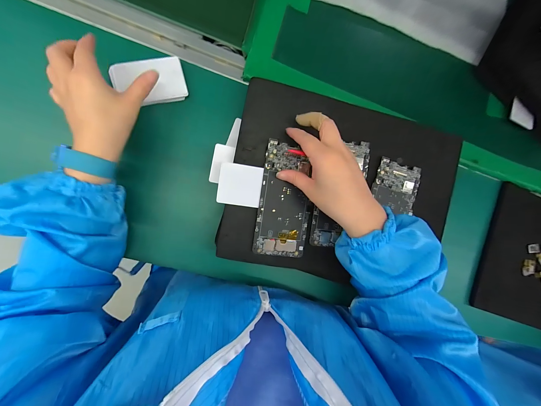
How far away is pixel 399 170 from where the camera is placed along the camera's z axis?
0.345m

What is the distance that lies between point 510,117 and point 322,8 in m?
0.400

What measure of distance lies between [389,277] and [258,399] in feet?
0.576

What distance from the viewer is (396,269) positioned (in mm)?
262

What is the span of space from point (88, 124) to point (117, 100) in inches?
1.57

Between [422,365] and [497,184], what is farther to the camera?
[497,184]

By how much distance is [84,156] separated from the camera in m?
0.254

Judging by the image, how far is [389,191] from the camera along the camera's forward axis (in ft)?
1.125

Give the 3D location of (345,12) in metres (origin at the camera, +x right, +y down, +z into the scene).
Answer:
(0.125, -0.316, 0.380)

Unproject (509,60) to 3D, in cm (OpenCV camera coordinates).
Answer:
(43.6, -25.9, 41.7)

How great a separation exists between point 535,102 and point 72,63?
736mm

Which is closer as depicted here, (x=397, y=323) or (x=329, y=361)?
(x=329, y=361)

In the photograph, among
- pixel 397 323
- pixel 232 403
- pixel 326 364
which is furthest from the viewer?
pixel 397 323

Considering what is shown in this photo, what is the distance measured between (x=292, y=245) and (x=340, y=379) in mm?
154

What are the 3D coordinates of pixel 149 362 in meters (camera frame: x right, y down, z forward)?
(-0.104, 0.137, 0.197)

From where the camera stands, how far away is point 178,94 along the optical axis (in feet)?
1.075

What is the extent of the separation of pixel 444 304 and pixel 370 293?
0.084 meters

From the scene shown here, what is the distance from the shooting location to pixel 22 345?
7.05 inches

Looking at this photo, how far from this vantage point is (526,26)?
0.392m

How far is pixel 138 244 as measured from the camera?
33.2cm

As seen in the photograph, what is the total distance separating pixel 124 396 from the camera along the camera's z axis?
0.172 meters

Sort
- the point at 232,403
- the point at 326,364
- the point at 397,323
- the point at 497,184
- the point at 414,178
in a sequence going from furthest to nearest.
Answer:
the point at 497,184 > the point at 414,178 > the point at 397,323 > the point at 326,364 > the point at 232,403

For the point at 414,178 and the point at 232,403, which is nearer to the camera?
the point at 232,403
